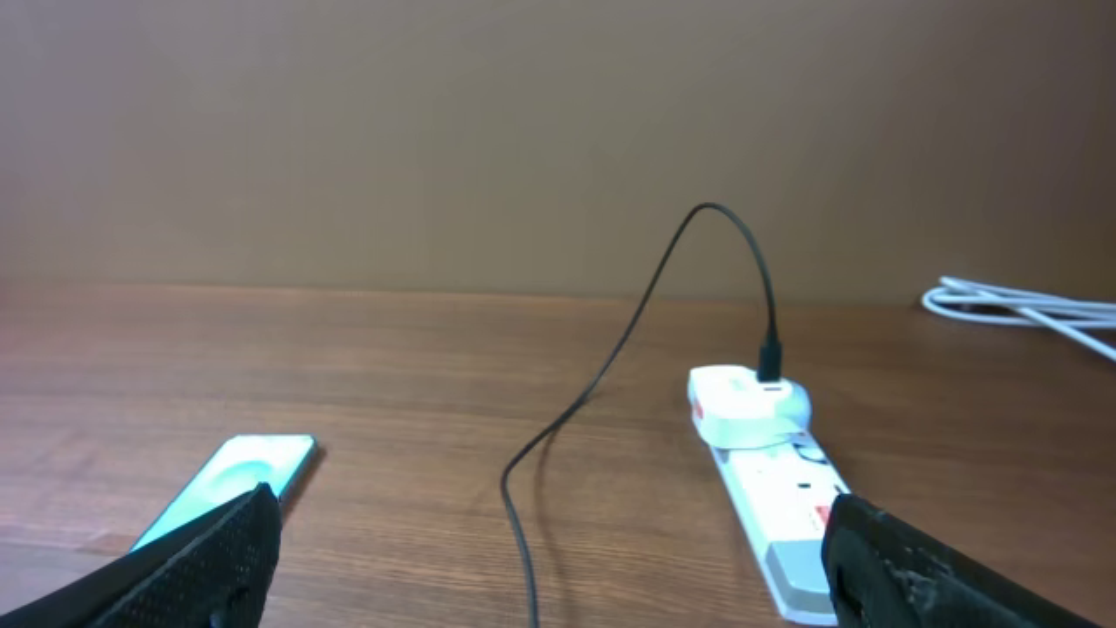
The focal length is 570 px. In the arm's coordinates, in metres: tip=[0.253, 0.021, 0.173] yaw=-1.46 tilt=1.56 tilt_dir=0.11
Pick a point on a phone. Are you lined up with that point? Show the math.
Phone: at (244, 475)
Spot straight below the gripper: below the image
Error right in the image ≈ -0.207 m
Error up in the image ≈ 0.217 m
Image right, in the arm's axes = (cos(yaw), sin(yaw)) = (cos(-1.46), sin(-1.46)) = (0.111, -0.994)
Image up, in the arm's axes = (-sin(yaw), cos(yaw)) = (0.994, 0.111)
Move = error right * image right + error up * image up = -0.207 * (0.111, -0.994) + 0.217 * (0.994, 0.111) = (0.193, 0.230) m
Goal = tip + move = (0.253, 0.021) + (0.193, 0.230) = (0.446, 0.251) m
Length of the move = sqrt(0.193^2 + 0.230^2) = 0.300 m
Lined up (within 0.02 m)? 0.300 >= 0.02, so no
